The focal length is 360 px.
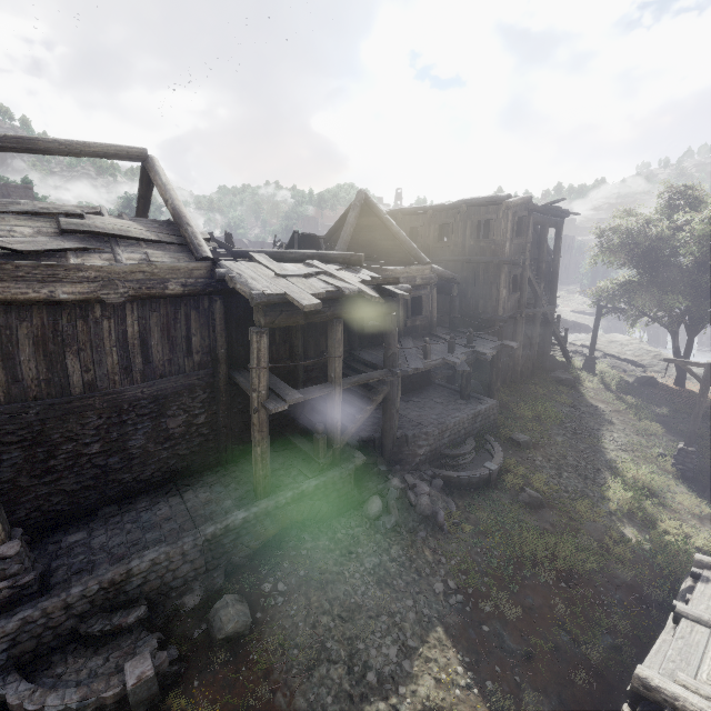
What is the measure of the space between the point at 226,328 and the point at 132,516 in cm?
516

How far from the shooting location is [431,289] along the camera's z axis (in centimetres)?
1555

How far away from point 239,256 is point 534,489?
1337 centimetres

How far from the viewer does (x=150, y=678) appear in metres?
6.12

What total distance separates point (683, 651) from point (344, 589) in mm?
6529

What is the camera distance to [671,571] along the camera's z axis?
1022 cm

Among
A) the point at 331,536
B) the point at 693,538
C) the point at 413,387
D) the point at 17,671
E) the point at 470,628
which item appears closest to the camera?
the point at 17,671

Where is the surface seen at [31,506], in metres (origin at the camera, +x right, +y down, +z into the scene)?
(-7.21, 3.35, 7.91)

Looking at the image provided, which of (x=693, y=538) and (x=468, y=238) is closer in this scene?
(x=693, y=538)

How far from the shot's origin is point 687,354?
2402 centimetres

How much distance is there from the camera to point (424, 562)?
9.53 metres

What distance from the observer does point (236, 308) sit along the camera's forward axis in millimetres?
9992

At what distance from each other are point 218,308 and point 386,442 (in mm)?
6872

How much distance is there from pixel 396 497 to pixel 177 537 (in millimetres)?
6063

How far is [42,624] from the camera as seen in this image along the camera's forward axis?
636 cm

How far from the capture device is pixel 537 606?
8.89 m

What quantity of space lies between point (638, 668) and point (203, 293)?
455 inches

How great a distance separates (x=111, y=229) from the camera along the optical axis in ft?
28.3

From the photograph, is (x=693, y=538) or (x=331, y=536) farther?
(x=693, y=538)

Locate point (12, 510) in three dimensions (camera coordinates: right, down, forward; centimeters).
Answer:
(-742, 335, 770)

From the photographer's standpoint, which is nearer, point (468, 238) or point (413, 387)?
point (413, 387)

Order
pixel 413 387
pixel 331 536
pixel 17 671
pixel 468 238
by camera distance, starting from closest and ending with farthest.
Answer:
pixel 17 671
pixel 331 536
pixel 413 387
pixel 468 238

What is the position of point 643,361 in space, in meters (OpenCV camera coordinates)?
(24.35, 0.52, 30.03)
